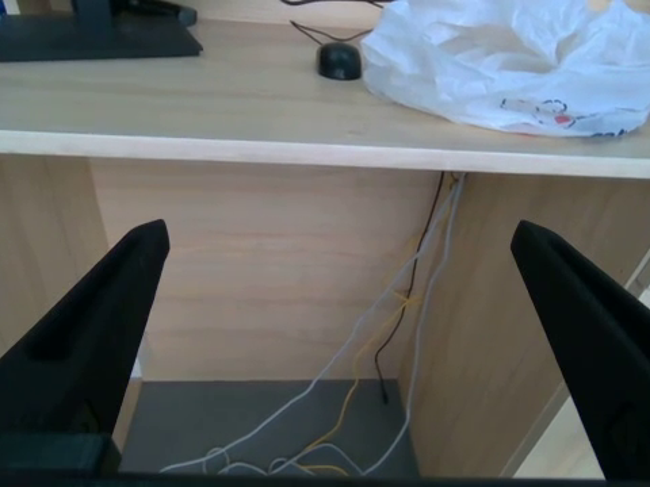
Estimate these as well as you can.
The surface at (363,157) is at a depth of 34.8 centimeters.
Checking the surface at (425,133) against the surface at (52,290), the one with less depth is the surface at (425,133).
The camera sees the surface at (327,277) at a depth of 107.1 centimeters.
In camera coordinates, the surface at (340,217) has a depth of 97.2 centimeters.
Measured from the camera, the farther of the surface at (34,146) and the surface at (46,267) is the surface at (46,267).
